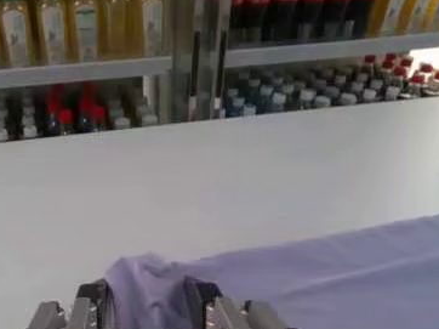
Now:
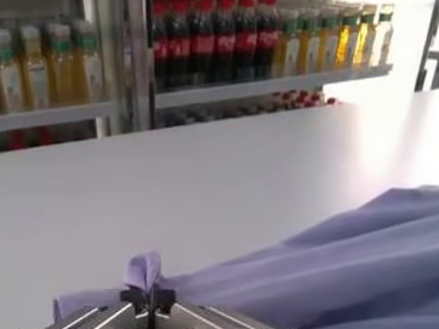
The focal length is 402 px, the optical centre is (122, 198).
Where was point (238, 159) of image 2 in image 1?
[394, 187]
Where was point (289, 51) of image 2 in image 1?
[392, 3]
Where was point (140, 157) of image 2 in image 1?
[246, 168]
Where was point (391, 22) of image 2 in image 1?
out of view
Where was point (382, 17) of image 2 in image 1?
out of view
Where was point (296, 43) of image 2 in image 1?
out of view
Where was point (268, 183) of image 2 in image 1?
out of view
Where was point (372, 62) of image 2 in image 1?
out of view
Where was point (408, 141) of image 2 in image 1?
out of view
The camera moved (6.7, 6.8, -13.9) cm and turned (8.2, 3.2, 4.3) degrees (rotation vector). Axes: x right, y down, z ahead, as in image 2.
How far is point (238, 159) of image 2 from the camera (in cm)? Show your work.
In image 1: (394, 187)
Lens distortion: small
Corrected for the turn = (394, 187) rotated by (-8.2, -3.2, -4.3) degrees = (364, 225)
Parallax in x = 364 − 238 = 126 px
Pixels from centre = 364 − 122 = 242 px
Depth = (focal length × move right − pixels from centre × move ahead) ÷ parallax = (402 × 6.7 − 242 × (-13.9)) ÷ 126 = (2693.4 − (-3363.8)) ÷ 126 = 6057.2 ÷ 126 = 48.1 cm
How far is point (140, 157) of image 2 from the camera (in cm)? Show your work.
In image 1: (246, 168)
Lens distortion: small
Corrected for the turn = (246, 168) rotated by (-8.2, -3.2, -4.3) degrees = (221, 217)
Parallax in x = 221 − 140 = 81 px
Pixels from centre = 221 − 122 = 99 px
Depth = (focal length × move right − pixels from centre × move ahead) ÷ parallax = (402 × 6.7 − 99 × (-13.9)) ÷ 81 = (2693.4 − (-1376.1)) ÷ 81 = 4069.5 ÷ 81 = 50.2 cm
